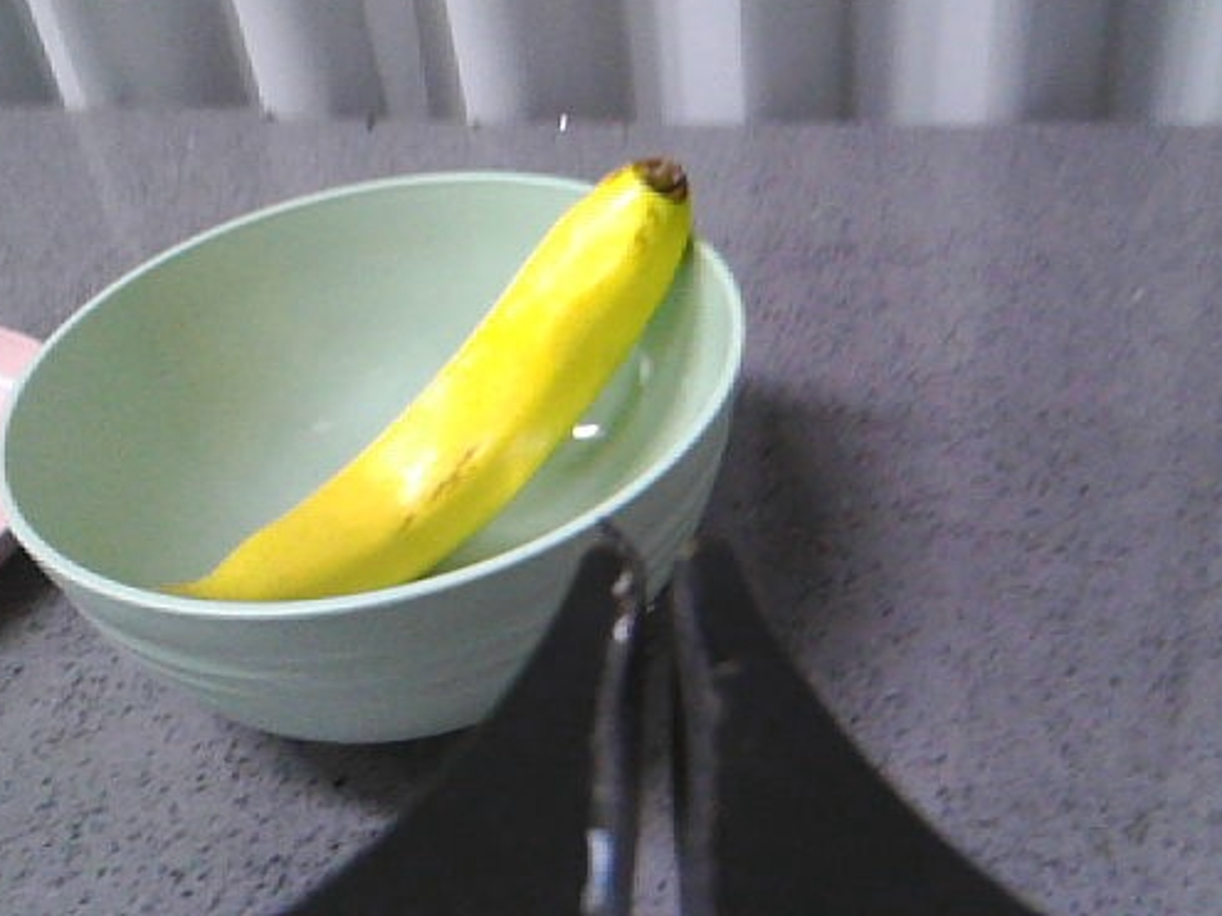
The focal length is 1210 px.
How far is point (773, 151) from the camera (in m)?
0.621
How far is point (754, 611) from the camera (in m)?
0.099
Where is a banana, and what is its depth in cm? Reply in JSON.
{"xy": [450, 460], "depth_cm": 34.6}
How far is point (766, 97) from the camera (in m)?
0.659
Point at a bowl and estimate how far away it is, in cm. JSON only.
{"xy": [243, 361], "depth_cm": 39.2}
